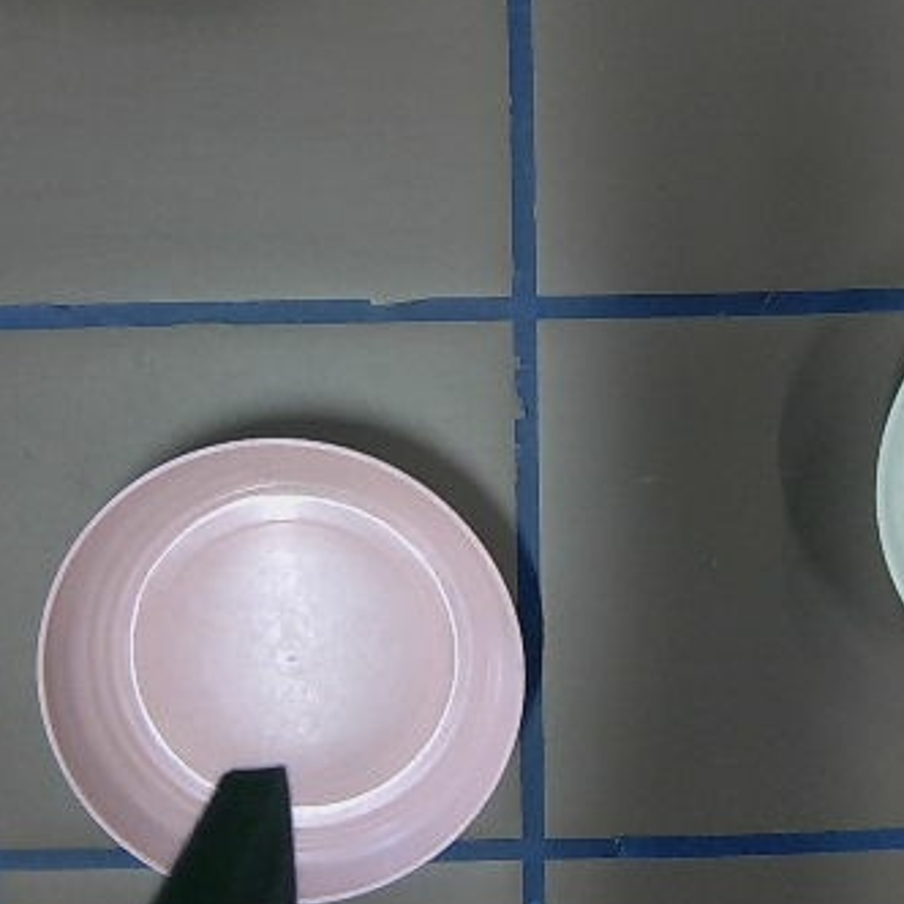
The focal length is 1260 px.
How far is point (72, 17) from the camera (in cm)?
51.4
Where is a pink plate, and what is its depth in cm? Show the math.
Location: (276, 603)
Endpoints: (44, 612), (520, 720)
Size in the image = sqrt((520 - 44)^2 + (720 - 612)^2) = 488 px
Real size ≈ 20.5 cm
Distance from the camera = focal length * real size / size in the image = 1260 * 20.5 / 488 = 52.9 cm
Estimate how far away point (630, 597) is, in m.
0.548
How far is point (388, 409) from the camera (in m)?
0.537
